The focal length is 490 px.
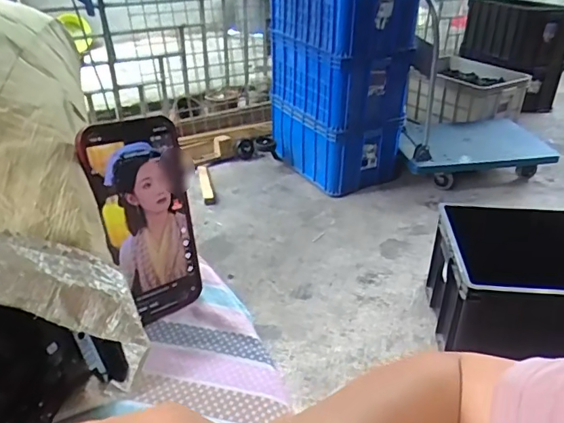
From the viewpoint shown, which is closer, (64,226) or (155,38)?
(64,226)

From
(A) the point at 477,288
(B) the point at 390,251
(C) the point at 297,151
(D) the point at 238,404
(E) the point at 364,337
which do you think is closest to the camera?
(D) the point at 238,404

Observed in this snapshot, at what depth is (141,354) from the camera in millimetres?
328

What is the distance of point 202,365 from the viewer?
0.372 metres

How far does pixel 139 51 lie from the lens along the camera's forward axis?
2699mm

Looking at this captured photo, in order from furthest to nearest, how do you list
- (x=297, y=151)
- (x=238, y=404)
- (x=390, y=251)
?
(x=297, y=151)
(x=390, y=251)
(x=238, y=404)

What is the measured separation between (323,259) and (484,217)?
627mm

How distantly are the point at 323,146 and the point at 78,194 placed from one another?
6.534 ft

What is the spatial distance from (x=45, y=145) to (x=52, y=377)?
0.159 meters

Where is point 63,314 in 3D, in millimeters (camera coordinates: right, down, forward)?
(-132, 63, 305)

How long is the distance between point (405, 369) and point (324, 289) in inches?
54.76

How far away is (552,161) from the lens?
8.183 feet

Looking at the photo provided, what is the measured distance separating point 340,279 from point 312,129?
76.4cm

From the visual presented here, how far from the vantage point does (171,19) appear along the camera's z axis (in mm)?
2726

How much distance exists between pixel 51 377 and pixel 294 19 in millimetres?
2176

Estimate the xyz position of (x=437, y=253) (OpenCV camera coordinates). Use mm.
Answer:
(489, 133, 1517)

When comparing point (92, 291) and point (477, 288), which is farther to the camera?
point (477, 288)

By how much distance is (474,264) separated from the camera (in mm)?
1424

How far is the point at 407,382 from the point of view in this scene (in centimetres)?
33.0

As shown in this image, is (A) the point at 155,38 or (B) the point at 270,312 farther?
(A) the point at 155,38

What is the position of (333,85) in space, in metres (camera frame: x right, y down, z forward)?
(0.216, -0.530, 2.052)

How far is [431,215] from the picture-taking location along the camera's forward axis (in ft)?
7.065

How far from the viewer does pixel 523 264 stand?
4.597 ft
